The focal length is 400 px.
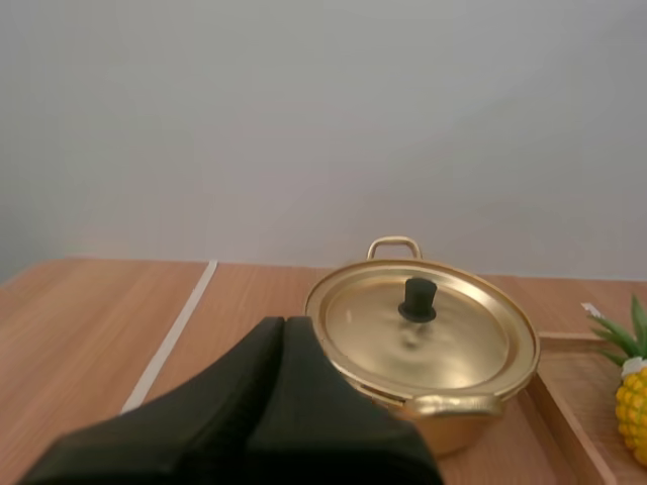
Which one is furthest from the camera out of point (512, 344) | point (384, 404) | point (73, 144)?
point (73, 144)

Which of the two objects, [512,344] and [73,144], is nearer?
[512,344]

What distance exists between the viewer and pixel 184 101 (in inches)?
16.59

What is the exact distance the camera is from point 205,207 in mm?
475

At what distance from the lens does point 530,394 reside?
1.059 feet

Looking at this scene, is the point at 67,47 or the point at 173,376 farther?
the point at 67,47

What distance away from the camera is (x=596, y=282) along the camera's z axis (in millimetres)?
506

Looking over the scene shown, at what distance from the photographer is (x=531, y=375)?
243 millimetres

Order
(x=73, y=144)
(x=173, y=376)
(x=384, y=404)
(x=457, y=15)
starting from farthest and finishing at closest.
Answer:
1. (x=73, y=144)
2. (x=457, y=15)
3. (x=173, y=376)
4. (x=384, y=404)

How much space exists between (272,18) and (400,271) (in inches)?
10.91

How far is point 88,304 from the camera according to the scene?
41.0 cm

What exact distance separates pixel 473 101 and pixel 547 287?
0.249m

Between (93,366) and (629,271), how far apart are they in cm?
62.1

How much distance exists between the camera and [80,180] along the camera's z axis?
1.514ft

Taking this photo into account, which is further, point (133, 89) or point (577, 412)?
point (133, 89)

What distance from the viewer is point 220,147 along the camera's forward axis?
0.443 metres

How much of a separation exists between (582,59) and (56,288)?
61.6 cm

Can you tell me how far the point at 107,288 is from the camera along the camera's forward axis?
44.1cm

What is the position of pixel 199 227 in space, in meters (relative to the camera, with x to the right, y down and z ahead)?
(-0.162, -0.017, 0.487)

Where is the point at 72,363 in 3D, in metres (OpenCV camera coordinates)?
(-0.220, 0.104, 0.332)

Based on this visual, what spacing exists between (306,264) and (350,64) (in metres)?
0.242

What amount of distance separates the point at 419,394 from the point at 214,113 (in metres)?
0.354

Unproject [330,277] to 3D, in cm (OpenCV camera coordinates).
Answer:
(-0.1, 3.1, 33.8)
